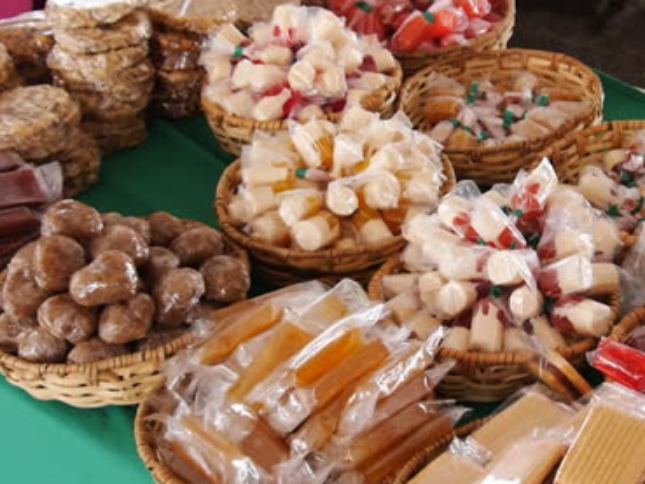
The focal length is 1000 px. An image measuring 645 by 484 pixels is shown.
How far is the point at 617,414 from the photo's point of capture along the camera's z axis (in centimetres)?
93

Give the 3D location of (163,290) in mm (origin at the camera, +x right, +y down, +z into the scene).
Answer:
(-193, 60, 1290)

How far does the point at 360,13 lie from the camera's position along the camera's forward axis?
192cm

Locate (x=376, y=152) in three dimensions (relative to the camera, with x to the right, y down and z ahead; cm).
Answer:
(8, -13, 146)

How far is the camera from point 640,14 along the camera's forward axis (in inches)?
160

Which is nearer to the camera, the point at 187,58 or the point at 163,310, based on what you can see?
the point at 163,310

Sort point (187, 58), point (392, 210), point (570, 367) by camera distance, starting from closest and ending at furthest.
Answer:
1. point (570, 367)
2. point (392, 210)
3. point (187, 58)

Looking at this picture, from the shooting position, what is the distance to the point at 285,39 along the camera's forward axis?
1697 millimetres

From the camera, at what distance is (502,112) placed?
5.61 feet

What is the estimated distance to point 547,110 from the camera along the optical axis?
5.49ft

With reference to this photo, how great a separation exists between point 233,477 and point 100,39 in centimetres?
88

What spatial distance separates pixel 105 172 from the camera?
5.89 feet

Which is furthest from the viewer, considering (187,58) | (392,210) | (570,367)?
(187,58)

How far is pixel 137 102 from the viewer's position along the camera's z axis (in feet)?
5.82

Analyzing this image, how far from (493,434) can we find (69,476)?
0.59m

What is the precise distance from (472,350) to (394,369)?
0.12 metres

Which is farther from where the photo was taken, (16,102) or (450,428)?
(16,102)

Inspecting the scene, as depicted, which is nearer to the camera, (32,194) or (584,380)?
(584,380)

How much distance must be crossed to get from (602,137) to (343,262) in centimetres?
50

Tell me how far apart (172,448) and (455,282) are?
38 centimetres

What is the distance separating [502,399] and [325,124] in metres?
0.51

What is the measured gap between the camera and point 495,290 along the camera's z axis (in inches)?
49.0

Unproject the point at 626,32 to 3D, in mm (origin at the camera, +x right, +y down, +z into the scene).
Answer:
(1244, -861, 3960)
